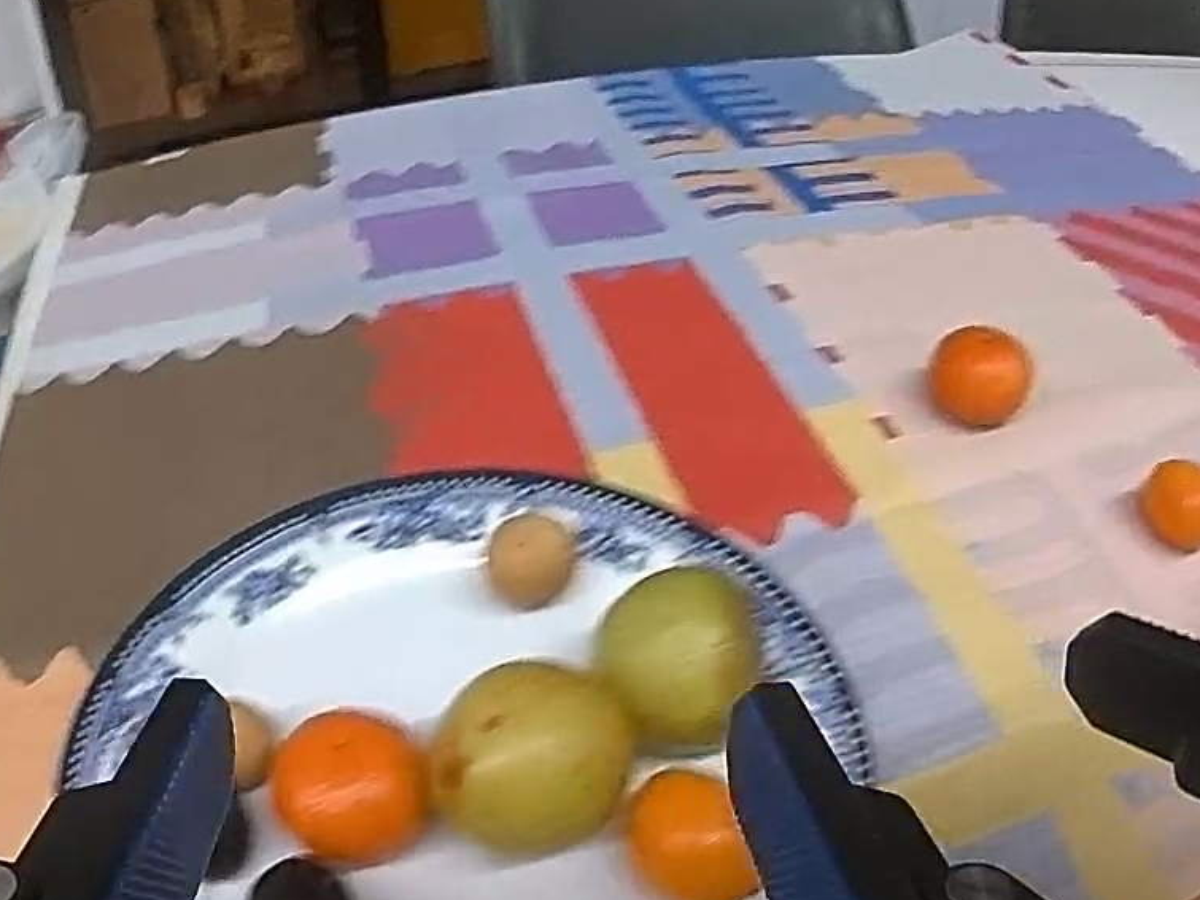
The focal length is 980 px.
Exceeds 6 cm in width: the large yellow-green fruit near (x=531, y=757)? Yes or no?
no

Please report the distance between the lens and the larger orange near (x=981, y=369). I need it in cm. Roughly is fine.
33 cm

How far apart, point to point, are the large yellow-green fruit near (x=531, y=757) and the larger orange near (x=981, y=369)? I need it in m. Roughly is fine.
0.23 m

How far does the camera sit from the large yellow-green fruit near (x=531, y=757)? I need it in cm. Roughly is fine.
21 cm

